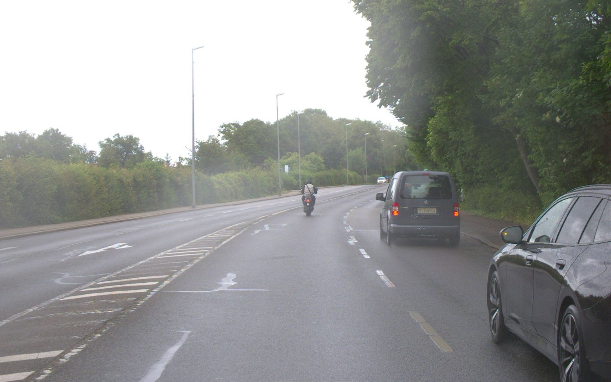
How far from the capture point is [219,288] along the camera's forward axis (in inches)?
603

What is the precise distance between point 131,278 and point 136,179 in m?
41.5

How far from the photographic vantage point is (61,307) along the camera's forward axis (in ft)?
42.3

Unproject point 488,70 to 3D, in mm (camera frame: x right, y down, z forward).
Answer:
(6219, -3895, 36708)

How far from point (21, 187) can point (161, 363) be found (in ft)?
106

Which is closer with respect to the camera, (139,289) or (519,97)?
(139,289)

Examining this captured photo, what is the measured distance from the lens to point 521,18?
105 ft

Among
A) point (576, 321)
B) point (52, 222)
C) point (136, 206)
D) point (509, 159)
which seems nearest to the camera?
point (576, 321)

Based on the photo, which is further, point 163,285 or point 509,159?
point 509,159

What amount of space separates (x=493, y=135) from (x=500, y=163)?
266cm

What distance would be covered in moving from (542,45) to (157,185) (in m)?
37.6

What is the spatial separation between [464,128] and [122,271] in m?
28.2

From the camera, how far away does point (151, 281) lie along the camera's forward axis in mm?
16218

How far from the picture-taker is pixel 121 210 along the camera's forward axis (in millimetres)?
55209

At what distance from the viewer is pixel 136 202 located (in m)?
58.0

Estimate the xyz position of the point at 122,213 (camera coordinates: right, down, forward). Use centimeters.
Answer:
(-914, 131, 5517)

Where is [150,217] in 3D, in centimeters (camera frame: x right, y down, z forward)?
(-736, 144, 5263)

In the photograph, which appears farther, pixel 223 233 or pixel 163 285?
pixel 223 233

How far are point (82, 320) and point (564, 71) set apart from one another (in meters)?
21.1

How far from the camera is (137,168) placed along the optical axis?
60.0 meters

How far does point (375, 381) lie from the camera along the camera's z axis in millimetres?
8505

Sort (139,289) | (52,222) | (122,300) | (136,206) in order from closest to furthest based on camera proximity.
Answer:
(122,300) → (139,289) → (52,222) → (136,206)

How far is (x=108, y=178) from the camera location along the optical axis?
5251 cm
